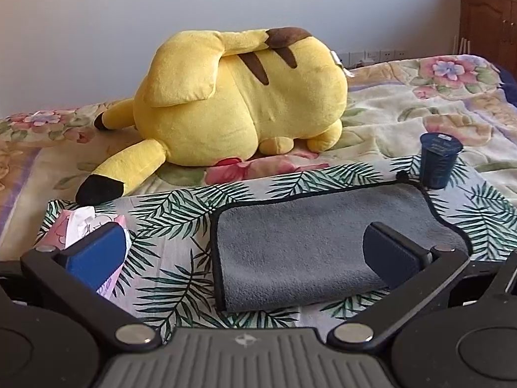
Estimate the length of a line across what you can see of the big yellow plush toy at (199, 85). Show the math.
True size ≈ 22.4 cm
Edge pixels: (187, 31), (217, 163)
Size in the image = sqrt((217 - 187)^2 + (163 - 31)^2) = 135 px
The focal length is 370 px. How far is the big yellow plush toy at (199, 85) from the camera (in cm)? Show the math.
Distance from the camera = focal length * true size / size in the image = 370 * 22.4 / 135 = 61.4 cm
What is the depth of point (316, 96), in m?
0.611
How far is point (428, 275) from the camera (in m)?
0.080
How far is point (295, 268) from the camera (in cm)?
36.7
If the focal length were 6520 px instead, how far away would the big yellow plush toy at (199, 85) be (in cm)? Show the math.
Distance from the camera = focal length * true size / size in the image = 6520 * 22.4 / 135 = 1081.8 cm
